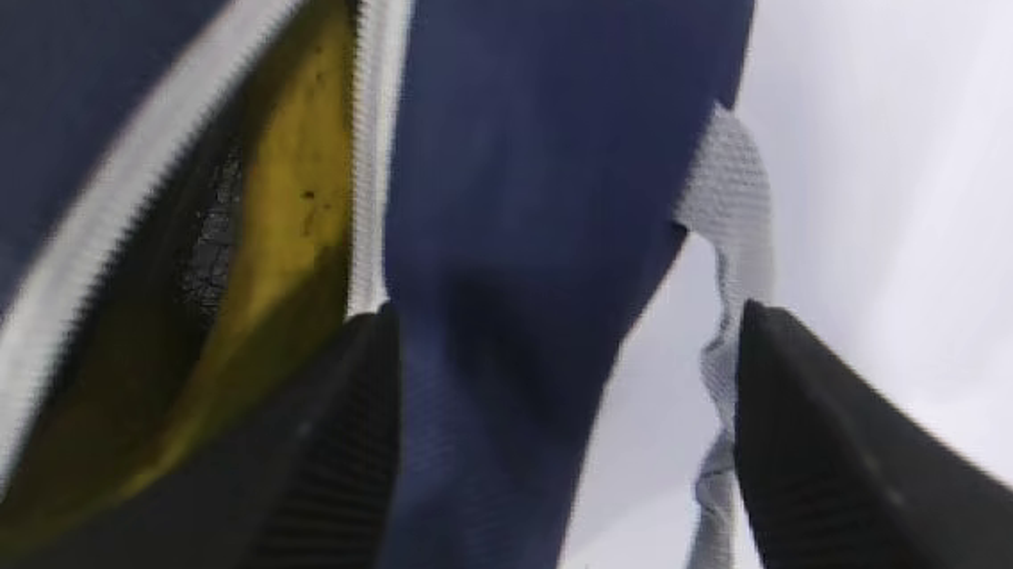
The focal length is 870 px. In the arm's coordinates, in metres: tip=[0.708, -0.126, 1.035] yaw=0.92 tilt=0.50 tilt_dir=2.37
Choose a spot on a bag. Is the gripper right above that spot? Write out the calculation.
Bag: pixel (282, 439)
Spot straight below the gripper: (520, 290)
Gap right in the picture: about -0.030 m
Gap up in the picture: about -0.002 m
Picture right, in the arm's axes = (cos(yaw), sin(yaw)) = (cos(0.92), sin(0.92)) = (0.606, 0.796)
Picture up, in the arm's axes = (-sin(yaw), cos(yaw)) = (-0.796, 0.606)
Move = gap right * picture right + gap up * picture up = -0.030 * (0.606, 0.796) + (-0.002) * (-0.796, 0.606) = (-0.017, -0.025) m
Goal = tip + move = (0.708, -0.126) + (-0.017, -0.025) = (0.691, -0.151) m
Length of the move = sqrt((-0.017)^2 + (-0.025)^2) = 0.030 m
Lined up (within 0.02 m)? 0.030 >= 0.02, so no
